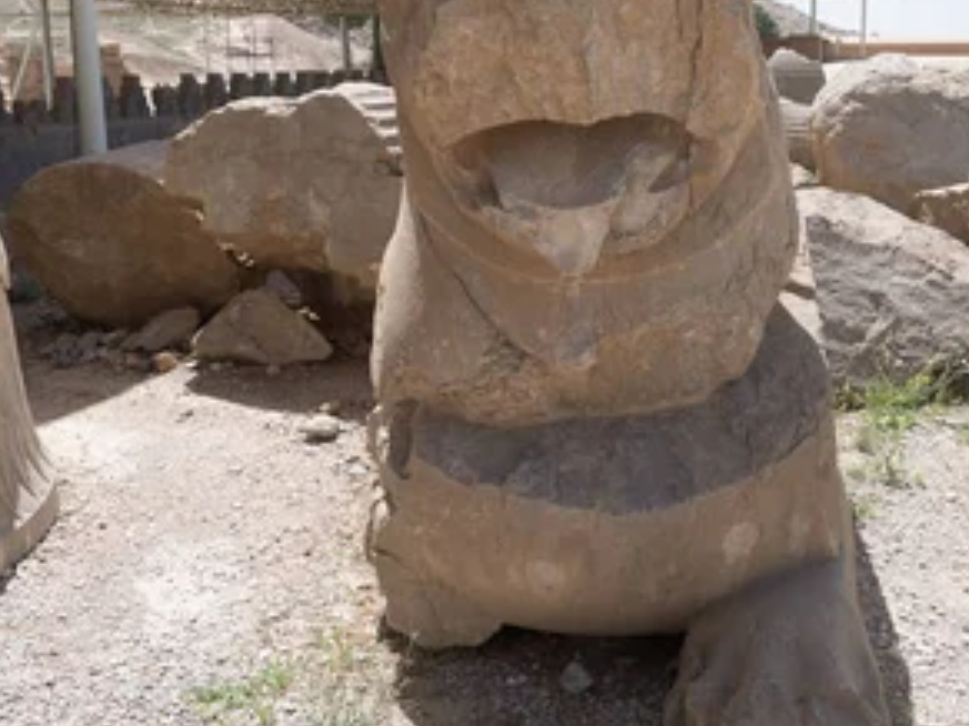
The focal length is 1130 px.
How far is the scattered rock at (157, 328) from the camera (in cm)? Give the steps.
Edge pixels: (124, 340), (201, 325)
Actual size ≈ 29.2 cm
Size in the image = sqrt((201 - 124)^2 + (340 - 325)^2) = 78 px
Depth = focal length * actual size / size in the image = 1130 * 29.2 / 78 = 423.0 cm
